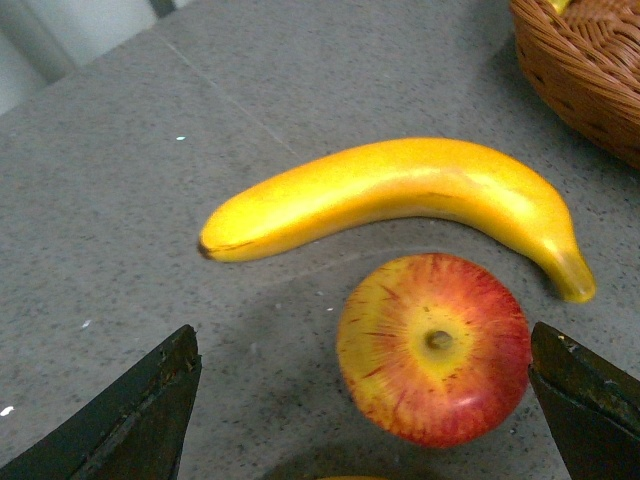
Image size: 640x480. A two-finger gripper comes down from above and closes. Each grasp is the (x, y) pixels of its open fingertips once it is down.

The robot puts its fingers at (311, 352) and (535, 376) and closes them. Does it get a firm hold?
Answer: Yes

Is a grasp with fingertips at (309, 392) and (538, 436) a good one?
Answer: Yes

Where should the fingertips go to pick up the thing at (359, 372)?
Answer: [[328, 299], [532, 421]]

